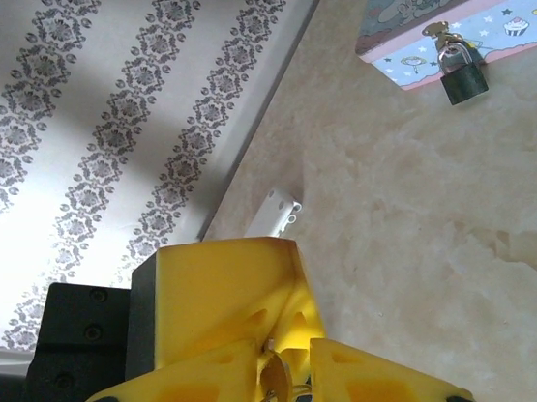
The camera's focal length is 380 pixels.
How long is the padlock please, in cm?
5.0
